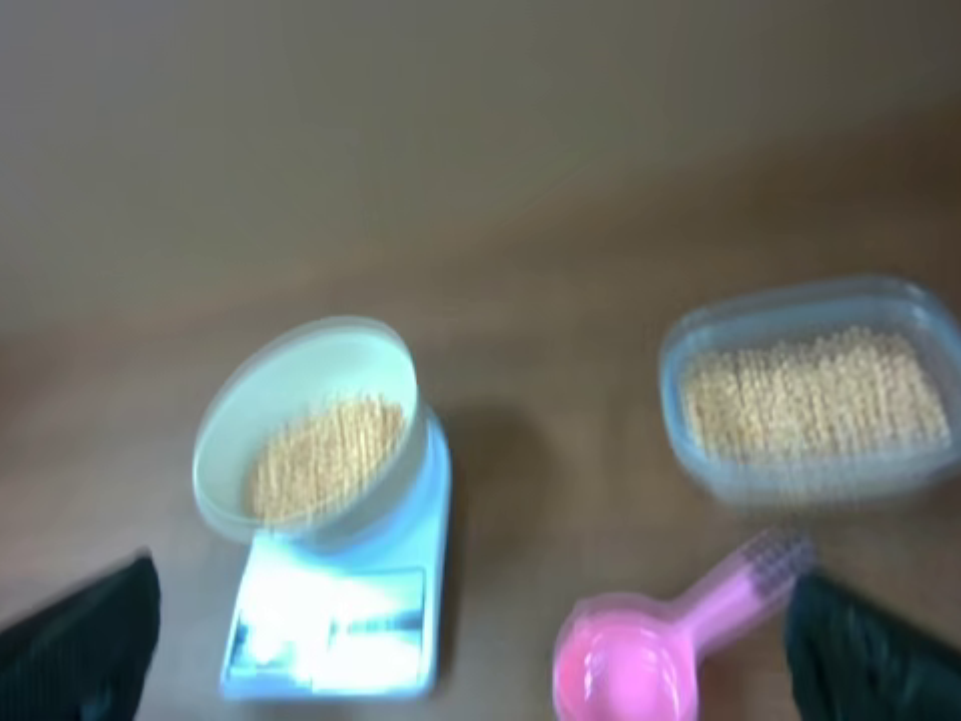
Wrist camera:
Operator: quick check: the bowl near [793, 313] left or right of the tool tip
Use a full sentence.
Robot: To line up with the bowl near [793, 313], the gripper must shift right.
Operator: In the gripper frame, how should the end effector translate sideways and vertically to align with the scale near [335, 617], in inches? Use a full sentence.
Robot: The in-plane displacement from the gripper axis to the scale near [335, 617] amounts to 3.7 inches to the left and 10.2 inches down.
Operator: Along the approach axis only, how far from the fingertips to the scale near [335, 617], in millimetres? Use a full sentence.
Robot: The forward distance from the fingertips along the tool axis to the scale near [335, 617] is 244 millimetres.
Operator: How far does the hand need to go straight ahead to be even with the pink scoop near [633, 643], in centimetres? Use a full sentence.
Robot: The gripper's remaining advance to be level with the pink scoop near [633, 643] is 18.3 centimetres.
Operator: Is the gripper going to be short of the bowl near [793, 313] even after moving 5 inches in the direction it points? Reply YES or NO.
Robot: YES
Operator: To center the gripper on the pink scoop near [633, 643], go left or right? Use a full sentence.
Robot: In this image, the pink scoop near [633, 643] sits on the gripper's right.
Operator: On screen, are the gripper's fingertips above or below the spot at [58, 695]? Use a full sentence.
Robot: In the image, the gripper's fingertips are above the spot at [58, 695].
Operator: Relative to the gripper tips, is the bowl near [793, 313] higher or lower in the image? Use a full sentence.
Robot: In the image, the bowl near [793, 313] appears higher than the gripper tips.
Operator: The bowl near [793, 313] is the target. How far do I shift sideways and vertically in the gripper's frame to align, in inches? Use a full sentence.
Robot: To line the gripper up with the bowl near [793, 313] in its own frame, it should move 7.7 inches to the right and 2.7 inches down.
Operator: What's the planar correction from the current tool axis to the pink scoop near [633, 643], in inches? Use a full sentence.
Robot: The sideways and vertical offset from the gripper's axis to the pink scoop near [633, 643] is 3.3 inches to the right and 8.4 inches down.
